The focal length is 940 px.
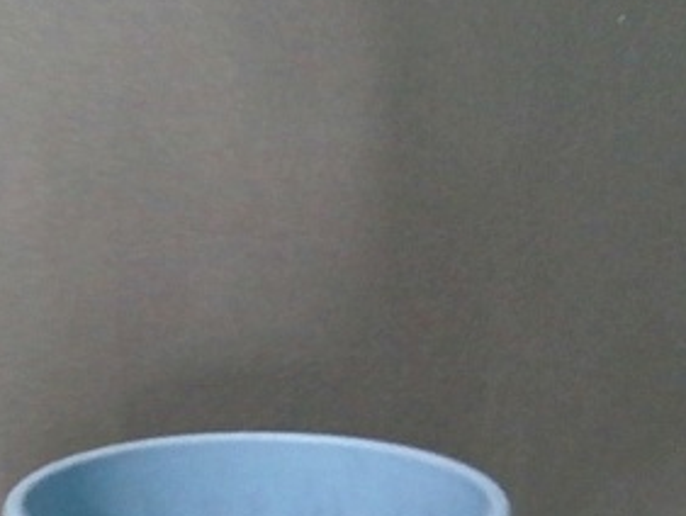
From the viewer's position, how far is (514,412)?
0.20m

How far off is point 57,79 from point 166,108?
0.02 meters

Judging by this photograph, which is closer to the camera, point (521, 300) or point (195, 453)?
point (195, 453)

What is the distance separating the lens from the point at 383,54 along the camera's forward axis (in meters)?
0.20

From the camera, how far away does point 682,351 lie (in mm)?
199

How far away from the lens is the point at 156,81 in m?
0.20

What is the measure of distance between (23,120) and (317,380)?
8.1 centimetres

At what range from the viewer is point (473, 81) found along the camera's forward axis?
202 millimetres

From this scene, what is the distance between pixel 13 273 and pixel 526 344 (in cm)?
10.7

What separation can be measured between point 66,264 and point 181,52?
5.0 cm

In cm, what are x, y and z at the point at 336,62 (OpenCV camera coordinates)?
(-0.2, -4.0, 20.1)

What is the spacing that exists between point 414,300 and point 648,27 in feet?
0.24

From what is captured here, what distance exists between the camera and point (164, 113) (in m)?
0.20

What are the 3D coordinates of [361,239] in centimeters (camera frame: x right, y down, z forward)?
(0.3, -0.3, 19.7)

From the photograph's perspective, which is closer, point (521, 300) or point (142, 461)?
point (142, 461)

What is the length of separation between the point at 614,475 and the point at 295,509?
2.69 inches

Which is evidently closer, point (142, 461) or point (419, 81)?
point (142, 461)

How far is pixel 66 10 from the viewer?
0.649 feet

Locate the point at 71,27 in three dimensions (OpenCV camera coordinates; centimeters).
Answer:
(-5.6, -4.7, 19.7)

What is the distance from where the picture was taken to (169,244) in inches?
7.62

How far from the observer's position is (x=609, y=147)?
203 mm
